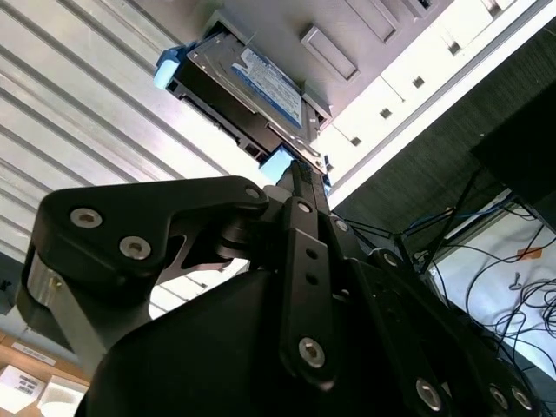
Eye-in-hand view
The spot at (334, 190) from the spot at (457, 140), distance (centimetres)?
approx. 99.3 centimetres

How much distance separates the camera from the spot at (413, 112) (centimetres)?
approx. 33.8 centimetres

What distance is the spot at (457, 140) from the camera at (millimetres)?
approx. 1180 millimetres

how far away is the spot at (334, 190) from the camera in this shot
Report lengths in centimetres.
approx. 38.6 centimetres

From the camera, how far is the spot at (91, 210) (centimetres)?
approx. 7.7 centimetres

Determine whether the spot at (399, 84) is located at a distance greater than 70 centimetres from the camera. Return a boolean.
false

